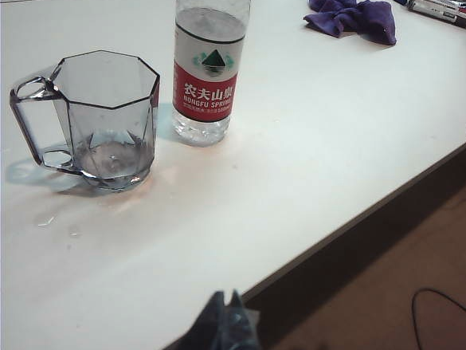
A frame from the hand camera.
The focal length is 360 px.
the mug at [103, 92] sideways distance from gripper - 134 millimeters to the left
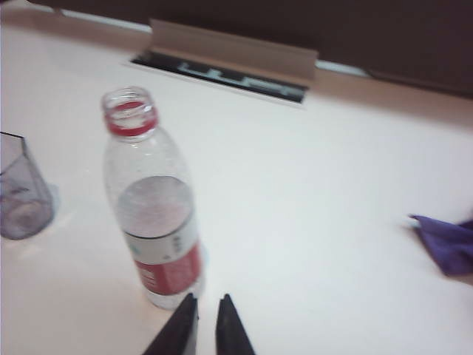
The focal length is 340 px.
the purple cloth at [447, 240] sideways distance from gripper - 240 millimeters to the right
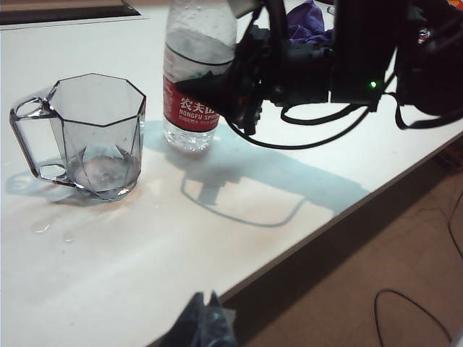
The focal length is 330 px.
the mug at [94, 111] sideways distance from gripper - 135 millimeters to the left
